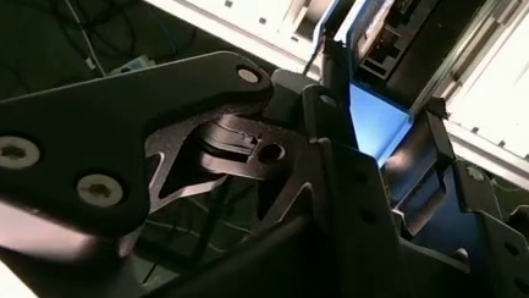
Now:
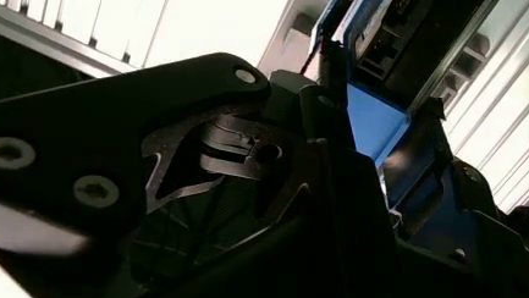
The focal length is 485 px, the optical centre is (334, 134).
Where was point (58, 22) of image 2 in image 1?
out of view
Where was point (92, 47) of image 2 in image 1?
out of view
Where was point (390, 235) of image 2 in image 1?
on the gripper
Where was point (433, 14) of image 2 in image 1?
moved
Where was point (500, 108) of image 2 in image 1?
out of view
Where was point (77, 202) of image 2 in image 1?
on the gripper
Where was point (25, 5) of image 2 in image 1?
out of view
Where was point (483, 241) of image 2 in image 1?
on the gripper
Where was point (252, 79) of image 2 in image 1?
on the gripper
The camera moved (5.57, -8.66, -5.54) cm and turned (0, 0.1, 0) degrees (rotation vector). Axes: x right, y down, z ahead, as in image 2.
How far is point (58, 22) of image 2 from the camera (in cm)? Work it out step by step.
In image 1: out of view, so can't triangulate
Depth: about 53.4 cm
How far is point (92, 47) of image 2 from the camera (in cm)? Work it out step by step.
In image 1: out of view, so can't triangulate
Depth: about 54.7 cm
